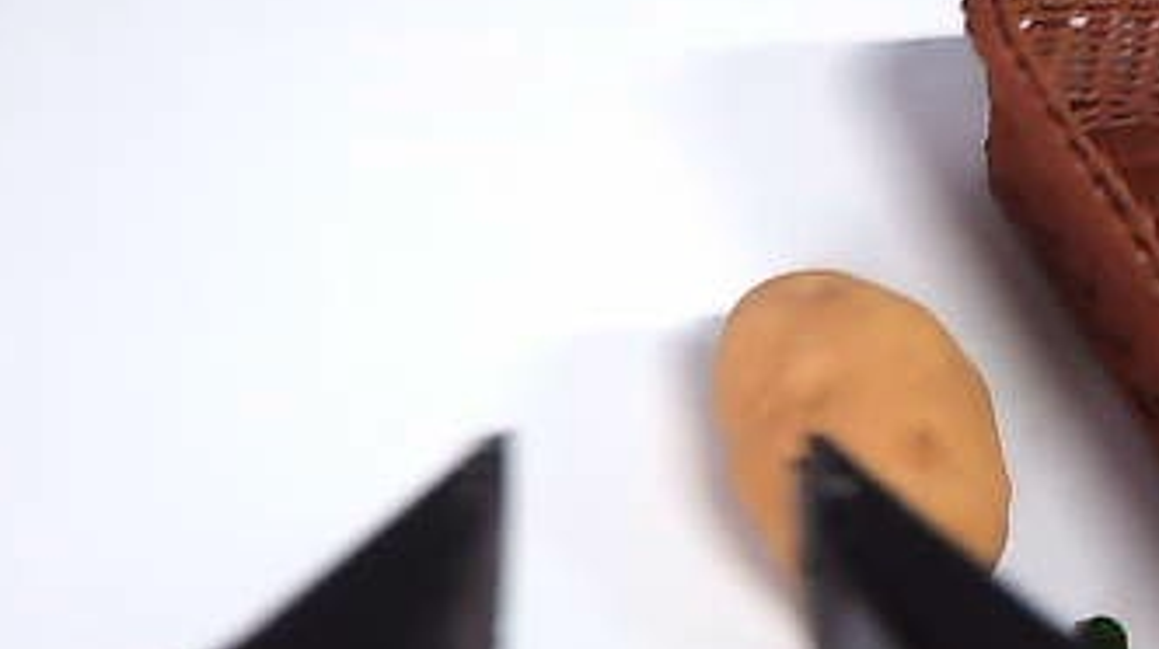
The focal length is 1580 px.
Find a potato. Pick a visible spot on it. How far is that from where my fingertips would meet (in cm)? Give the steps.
Where the fingertips would meet: pixel (654, 490), depth ~ 13.3 cm
Potato: pixel (832, 357), depth ~ 36.6 cm
Ahead = object depth - fingertip depth = 36.6 - 13.3 = 23.3 cm
Right of the fingertips ~ 4.1 cm
Down from the fingertips ~ 1.7 cm
Distance = sqrt(ahead**2 + right**2 + down**2) = sqrt(23.3**2 + 4.1**2 + 1.7**2) = 23.7 cm
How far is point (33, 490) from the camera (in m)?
0.345
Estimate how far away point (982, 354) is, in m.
0.462
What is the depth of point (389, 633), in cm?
9.4
